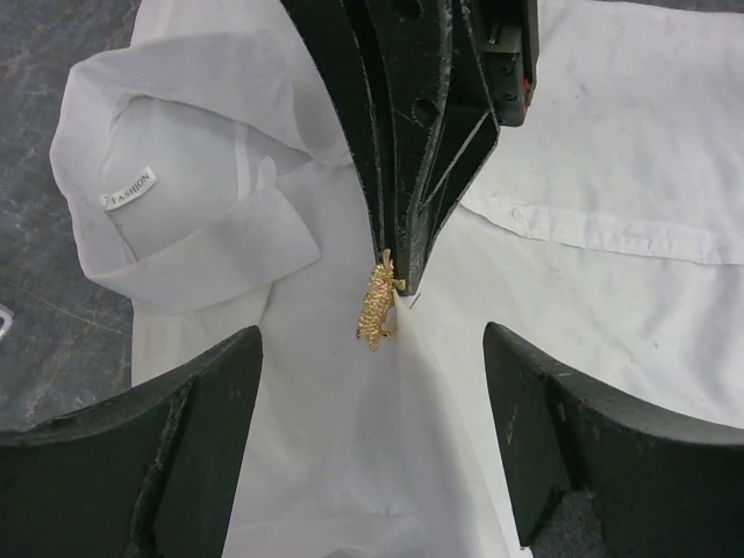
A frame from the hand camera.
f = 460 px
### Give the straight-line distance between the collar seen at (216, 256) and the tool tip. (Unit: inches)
6.0 inches from the fingertips.

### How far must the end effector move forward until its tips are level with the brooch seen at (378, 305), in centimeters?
Around 2.5 centimeters forward.

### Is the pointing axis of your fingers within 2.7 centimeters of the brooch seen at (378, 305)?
yes

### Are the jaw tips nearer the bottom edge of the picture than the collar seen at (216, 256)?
Yes.

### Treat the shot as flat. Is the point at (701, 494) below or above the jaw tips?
In the shot, the point at (701, 494) is below the jaw tips.

